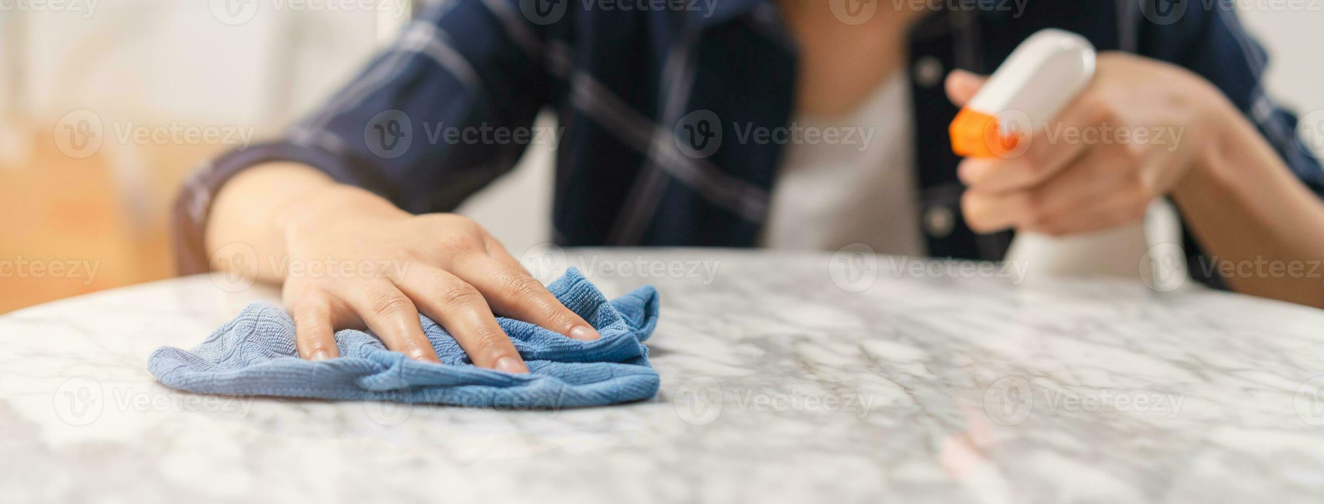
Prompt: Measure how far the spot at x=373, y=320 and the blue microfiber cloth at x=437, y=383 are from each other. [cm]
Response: 6.7cm

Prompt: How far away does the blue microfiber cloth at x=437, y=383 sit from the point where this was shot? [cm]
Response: 41.7cm

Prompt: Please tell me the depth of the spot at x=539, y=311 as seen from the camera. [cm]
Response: 47.7cm

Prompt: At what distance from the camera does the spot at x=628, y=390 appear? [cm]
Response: 42.7cm

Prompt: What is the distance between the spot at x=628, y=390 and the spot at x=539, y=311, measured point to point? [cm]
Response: 7.4cm

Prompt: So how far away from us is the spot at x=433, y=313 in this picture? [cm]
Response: 47.1cm

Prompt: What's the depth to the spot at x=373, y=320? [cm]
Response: 46.4cm

